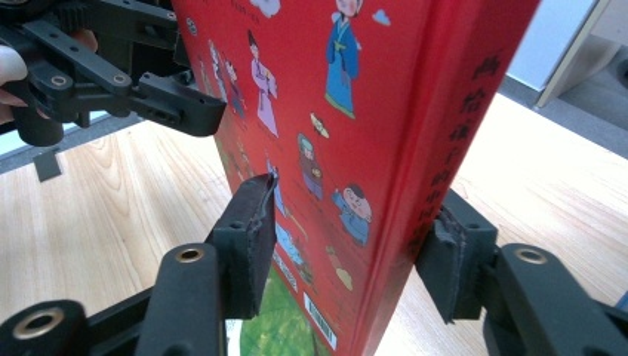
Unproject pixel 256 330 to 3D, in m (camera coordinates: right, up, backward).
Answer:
(-0.040, -0.107, -0.226)

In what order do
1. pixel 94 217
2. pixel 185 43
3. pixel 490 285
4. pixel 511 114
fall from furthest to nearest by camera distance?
pixel 511 114 → pixel 94 217 → pixel 185 43 → pixel 490 285

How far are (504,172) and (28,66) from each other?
385 millimetres

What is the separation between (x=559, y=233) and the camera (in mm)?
292

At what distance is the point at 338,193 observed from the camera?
8.1 cm

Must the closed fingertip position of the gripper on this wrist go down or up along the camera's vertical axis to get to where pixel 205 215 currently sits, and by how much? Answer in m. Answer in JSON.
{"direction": "down", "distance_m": 0.030}

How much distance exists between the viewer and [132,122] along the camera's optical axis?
143.5cm

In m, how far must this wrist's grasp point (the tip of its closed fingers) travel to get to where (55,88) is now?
0.12

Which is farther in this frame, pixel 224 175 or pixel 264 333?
pixel 224 175

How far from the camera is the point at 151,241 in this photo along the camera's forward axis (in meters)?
0.29

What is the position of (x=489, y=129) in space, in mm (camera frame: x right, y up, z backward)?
(213, 58, -387)

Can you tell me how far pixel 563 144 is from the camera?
36.9 cm

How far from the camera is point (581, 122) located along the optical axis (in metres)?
1.31

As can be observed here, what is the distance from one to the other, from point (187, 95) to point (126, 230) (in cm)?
20.5

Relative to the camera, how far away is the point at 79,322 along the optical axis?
2.01 inches

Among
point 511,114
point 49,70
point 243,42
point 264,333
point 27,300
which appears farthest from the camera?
point 511,114

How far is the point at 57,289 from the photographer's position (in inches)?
10.31

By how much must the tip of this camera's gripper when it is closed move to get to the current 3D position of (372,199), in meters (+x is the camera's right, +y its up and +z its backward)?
(0.004, 0.002, 0.044)

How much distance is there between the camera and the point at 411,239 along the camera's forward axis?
7.5cm

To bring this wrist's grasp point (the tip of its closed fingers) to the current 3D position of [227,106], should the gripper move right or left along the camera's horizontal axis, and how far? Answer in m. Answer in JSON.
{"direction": "left", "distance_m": 0.053}

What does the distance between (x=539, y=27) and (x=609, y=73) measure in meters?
0.65

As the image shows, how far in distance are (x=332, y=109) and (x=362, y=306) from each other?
0.207 ft

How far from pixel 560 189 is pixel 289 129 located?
0.35 metres

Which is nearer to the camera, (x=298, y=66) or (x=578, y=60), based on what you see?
(x=298, y=66)

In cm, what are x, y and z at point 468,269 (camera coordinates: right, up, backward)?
(3.2, -1.9, -6.7)

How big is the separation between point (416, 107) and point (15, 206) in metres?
0.41
